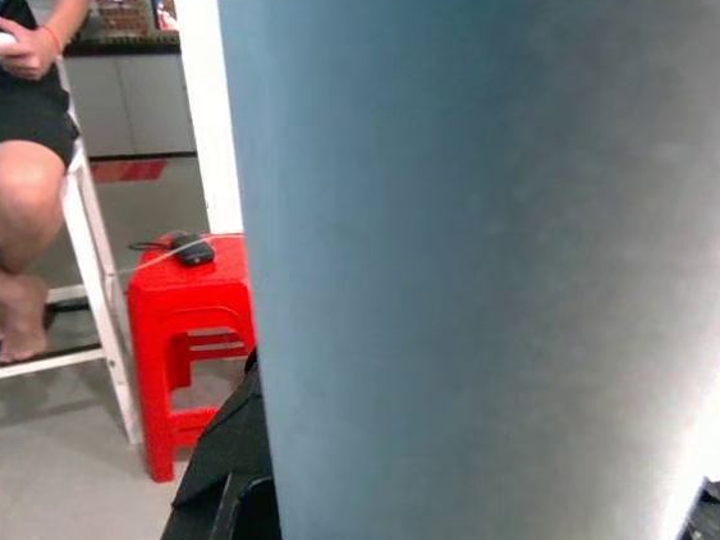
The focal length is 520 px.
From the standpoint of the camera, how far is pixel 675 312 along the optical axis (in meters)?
0.044

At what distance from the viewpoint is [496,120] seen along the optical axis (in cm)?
3.8

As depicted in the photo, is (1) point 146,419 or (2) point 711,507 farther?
(1) point 146,419

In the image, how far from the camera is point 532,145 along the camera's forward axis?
0.125ft

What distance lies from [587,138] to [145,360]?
1.025 metres

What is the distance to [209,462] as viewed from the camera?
6.7 cm

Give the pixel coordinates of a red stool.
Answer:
[198,334]

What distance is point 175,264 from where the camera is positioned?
0.994 meters

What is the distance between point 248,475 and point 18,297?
1.182m

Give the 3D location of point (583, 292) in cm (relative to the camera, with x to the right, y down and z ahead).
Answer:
(1.9, 0.2, 4.2)

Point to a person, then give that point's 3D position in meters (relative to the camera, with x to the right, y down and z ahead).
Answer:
[13, 154], at (-0.611, -0.204, 0.913)

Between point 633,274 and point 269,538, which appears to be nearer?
point 633,274

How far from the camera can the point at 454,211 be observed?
4.1 centimetres

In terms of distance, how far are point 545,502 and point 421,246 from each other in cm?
3.1

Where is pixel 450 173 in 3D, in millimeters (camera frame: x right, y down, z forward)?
(7, -8, 40)

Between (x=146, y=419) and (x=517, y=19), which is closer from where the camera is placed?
(x=517, y=19)

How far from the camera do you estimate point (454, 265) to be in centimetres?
4.3

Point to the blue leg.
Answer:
[472,283]

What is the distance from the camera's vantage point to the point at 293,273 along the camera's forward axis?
0.049 m

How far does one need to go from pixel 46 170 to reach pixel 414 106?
1.073 metres
